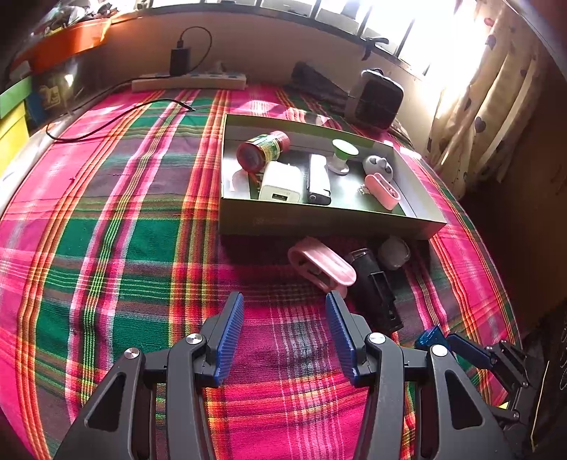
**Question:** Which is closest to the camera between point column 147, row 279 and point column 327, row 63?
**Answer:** point column 147, row 279

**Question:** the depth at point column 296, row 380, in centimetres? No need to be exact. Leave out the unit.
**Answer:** 11

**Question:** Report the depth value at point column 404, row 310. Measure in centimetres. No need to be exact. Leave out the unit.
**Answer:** 16

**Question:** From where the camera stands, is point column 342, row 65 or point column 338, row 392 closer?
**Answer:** point column 338, row 392

